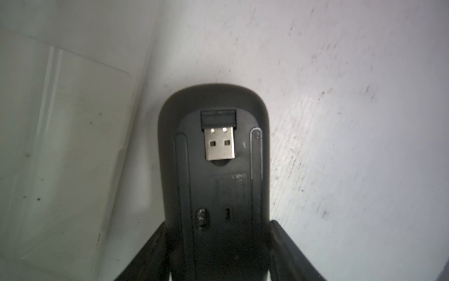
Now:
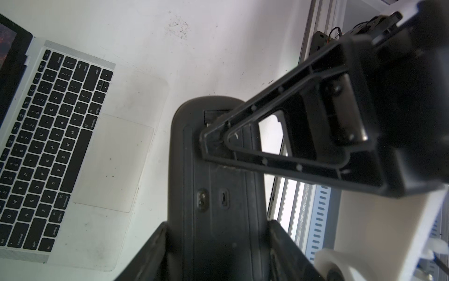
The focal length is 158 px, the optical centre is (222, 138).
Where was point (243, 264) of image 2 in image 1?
moved
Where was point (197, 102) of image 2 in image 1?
moved
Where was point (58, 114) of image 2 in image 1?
out of view
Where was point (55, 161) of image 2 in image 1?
out of view
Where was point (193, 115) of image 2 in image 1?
moved
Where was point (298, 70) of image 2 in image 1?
moved
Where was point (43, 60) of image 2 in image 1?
out of view
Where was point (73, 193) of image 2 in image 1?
out of view
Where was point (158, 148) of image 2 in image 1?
[151, 133]
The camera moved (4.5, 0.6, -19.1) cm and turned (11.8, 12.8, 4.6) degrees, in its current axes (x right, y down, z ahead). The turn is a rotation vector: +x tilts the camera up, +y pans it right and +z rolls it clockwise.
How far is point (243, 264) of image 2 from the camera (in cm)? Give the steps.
In image 1: it moved, so can't triangulate
Depth by eye: about 7.6 cm
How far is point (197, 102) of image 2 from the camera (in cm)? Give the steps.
In image 1: it moved, so can't triangulate
Depth by eye: about 9.2 cm
